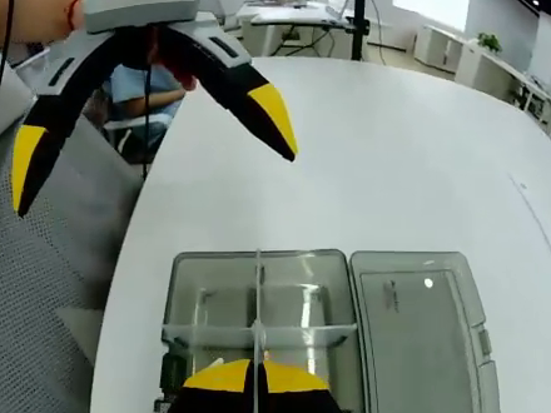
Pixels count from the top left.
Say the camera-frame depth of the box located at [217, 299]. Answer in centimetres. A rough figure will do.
about 19 cm
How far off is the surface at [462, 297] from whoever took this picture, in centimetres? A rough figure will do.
about 16 cm
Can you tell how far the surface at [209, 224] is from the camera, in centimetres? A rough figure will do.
about 24 cm
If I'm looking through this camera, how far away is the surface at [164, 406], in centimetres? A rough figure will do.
about 10 cm
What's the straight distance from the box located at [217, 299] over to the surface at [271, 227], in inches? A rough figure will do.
about 3 in
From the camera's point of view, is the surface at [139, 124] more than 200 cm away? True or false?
false
